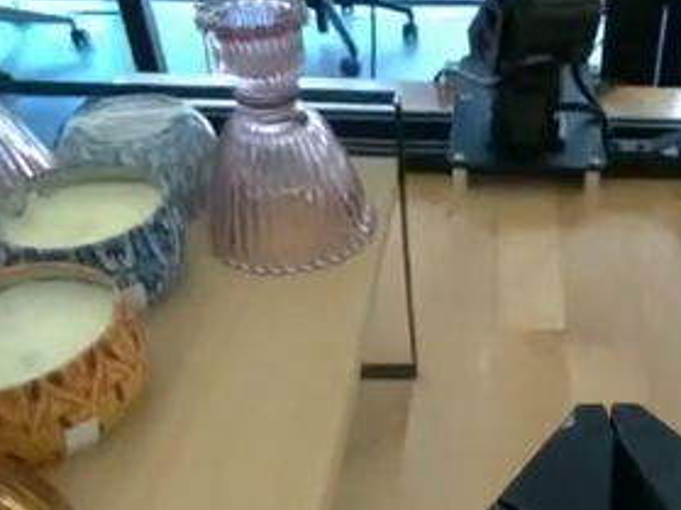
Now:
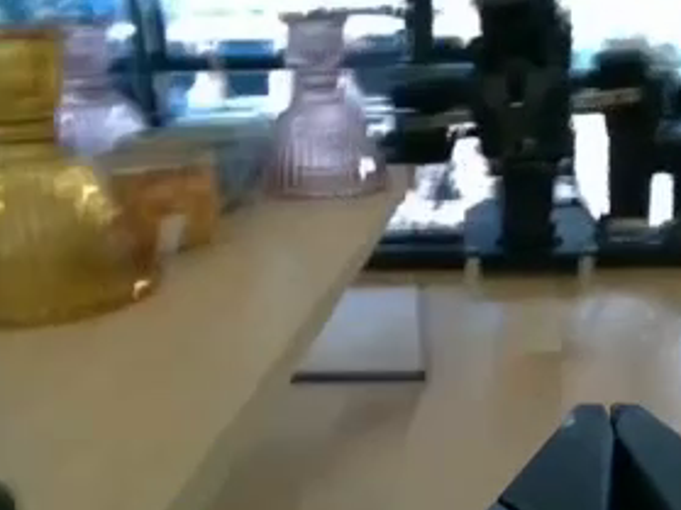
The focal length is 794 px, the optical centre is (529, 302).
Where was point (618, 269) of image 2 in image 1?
[625, 181]
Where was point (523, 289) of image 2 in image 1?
[518, 209]
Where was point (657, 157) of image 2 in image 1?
out of view
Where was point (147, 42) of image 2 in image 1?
out of view
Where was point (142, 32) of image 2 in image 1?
out of view
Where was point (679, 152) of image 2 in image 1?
out of view
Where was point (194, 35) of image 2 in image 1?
out of view
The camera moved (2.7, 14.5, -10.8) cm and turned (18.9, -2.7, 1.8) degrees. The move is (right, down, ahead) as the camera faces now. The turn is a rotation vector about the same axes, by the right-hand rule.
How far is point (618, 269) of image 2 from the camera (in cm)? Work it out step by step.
Same point in image 1: (625, 181)
Lens distortion: small
With the camera's turn undone = (625, 181) rotated by (-18.9, 2.7, -1.8) degrees = (664, 442)
Parallax in y = 442 - 269 = 173 px
Pixels from centre = 442 - 302 = 140 px
Depth = (focal length · move down - pixels from centre · move ahead) / parallax = (794 · 14.5 - 140 · (-10.8)) / 173 = (11513 - (-1512)) / 173 = 13025 / 173 = 75.3 cm
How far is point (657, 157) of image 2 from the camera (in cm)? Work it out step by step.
Same point in image 1: out of view, so can't triangulate
Estimated depth ≈ 110.4 cm
